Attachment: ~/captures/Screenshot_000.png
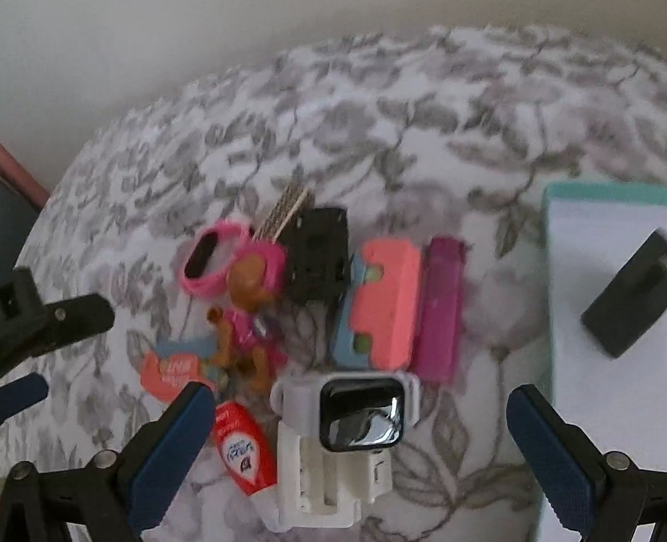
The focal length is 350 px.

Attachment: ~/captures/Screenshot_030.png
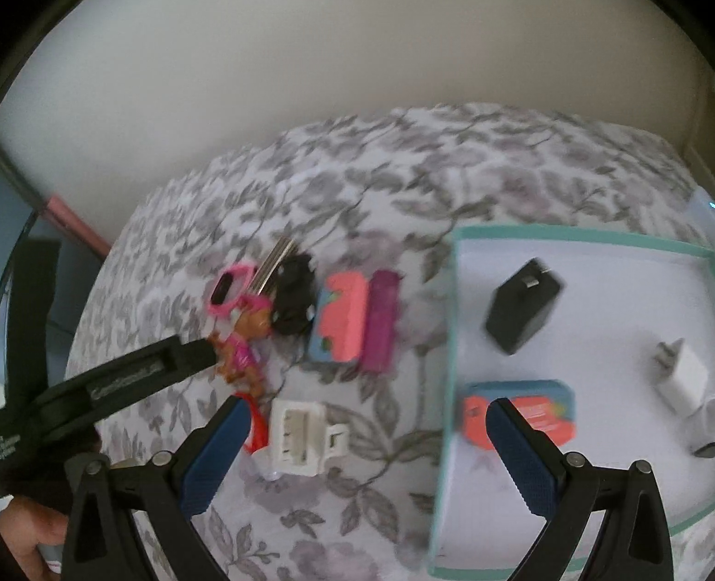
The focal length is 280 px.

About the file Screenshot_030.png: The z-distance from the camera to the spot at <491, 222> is 0.224 m.
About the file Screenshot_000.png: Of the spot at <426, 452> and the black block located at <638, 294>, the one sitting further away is the spot at <426, 452>.
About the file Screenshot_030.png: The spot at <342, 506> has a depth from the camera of 0.154 m.
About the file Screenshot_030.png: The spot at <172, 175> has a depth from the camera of 0.622 m.
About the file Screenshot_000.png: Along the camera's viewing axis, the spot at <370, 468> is 0.126 m out.
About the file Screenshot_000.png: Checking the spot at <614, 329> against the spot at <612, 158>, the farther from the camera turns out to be the spot at <612, 158>.
